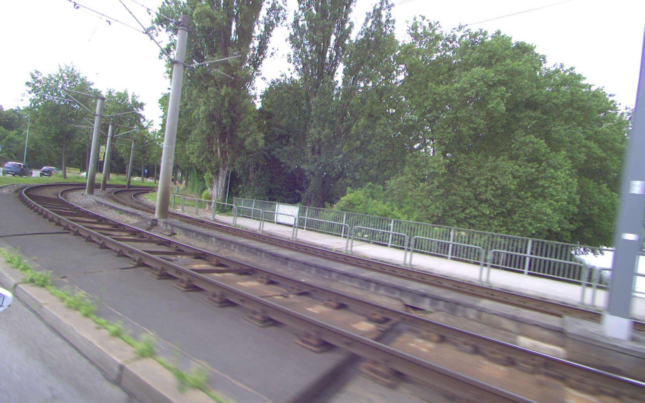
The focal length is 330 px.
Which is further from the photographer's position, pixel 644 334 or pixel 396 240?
pixel 396 240

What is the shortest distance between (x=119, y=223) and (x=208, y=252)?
19.0 feet

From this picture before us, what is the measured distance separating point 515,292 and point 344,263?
443cm

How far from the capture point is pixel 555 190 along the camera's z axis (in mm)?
25118

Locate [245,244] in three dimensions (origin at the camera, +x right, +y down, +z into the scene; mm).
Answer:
(-1901, 800, 7983)

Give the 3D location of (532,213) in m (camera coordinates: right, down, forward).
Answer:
(15.75, 0.22, 25.08)

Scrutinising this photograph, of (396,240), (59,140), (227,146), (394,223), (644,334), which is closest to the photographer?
(644,334)

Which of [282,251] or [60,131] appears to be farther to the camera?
[60,131]

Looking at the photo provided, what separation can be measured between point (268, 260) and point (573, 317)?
610 centimetres

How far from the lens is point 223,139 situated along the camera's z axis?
24.7m

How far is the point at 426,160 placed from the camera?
79.9 ft

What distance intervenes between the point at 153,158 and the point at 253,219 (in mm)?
67164

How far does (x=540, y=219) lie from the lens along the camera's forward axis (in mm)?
25139

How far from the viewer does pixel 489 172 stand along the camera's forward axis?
26103 mm

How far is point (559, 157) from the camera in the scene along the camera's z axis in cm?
2640

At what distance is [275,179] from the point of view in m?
27.2

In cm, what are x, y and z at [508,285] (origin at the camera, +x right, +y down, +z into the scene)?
(491, 194, 885)

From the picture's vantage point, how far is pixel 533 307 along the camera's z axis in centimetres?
675

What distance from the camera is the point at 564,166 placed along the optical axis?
26.6 meters

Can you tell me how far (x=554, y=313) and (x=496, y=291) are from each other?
111 cm

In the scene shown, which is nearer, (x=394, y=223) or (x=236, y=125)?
(x=394, y=223)

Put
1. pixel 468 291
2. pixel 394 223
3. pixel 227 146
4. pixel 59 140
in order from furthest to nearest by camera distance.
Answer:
pixel 59 140 → pixel 227 146 → pixel 394 223 → pixel 468 291

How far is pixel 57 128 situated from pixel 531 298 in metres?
45.1
